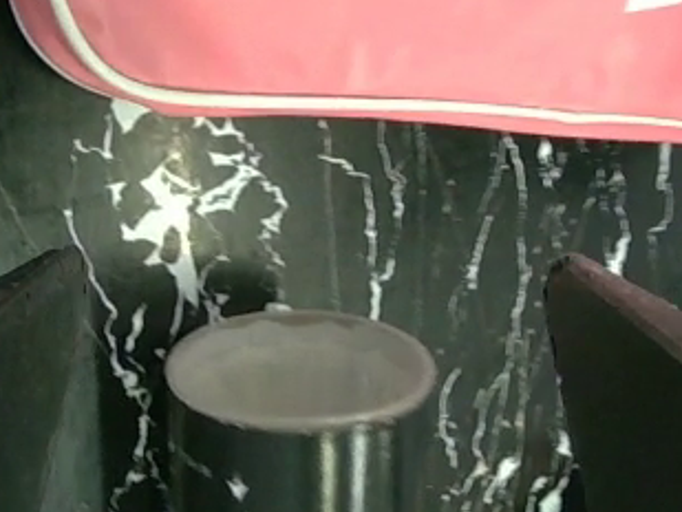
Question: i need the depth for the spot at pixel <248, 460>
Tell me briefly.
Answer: The spot at pixel <248, 460> lies at roughly 195 millimetres from the camera.

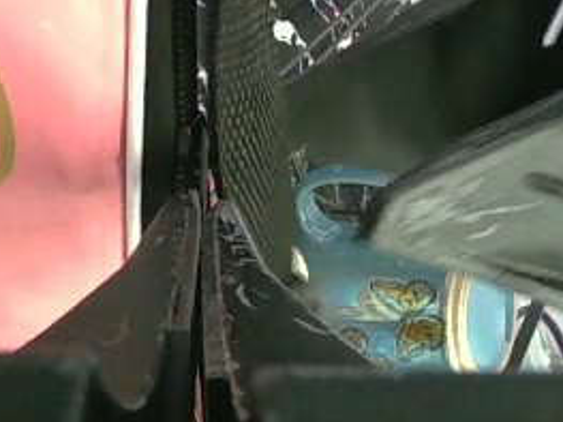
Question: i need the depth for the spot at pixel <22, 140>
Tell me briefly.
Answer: The spot at pixel <22, 140> lies at roughly 140 millimetres from the camera.

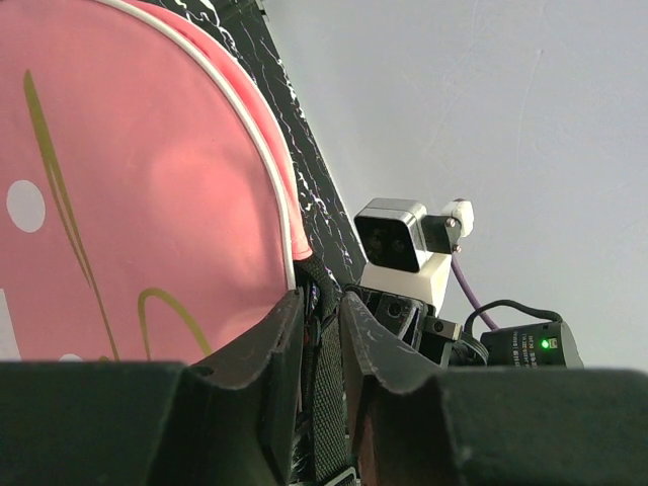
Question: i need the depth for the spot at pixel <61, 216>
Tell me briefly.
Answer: The spot at pixel <61, 216> lies at roughly 160 millimetres from the camera.

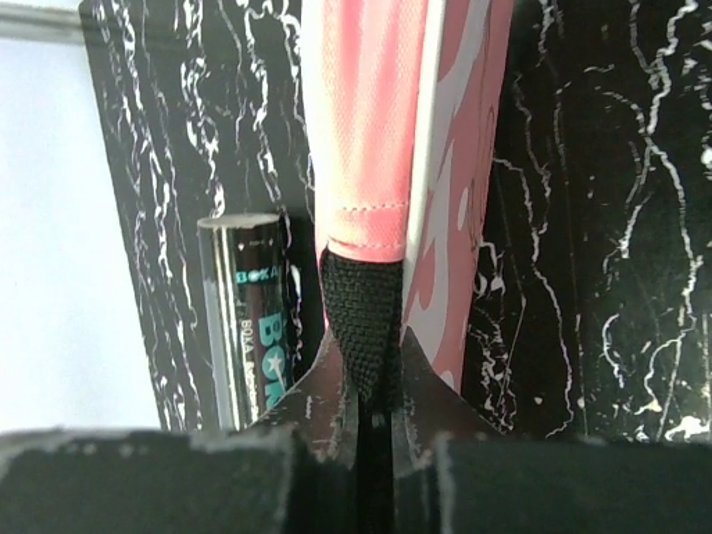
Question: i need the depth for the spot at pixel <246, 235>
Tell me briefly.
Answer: The spot at pixel <246, 235> lies at roughly 426 millimetres from the camera.

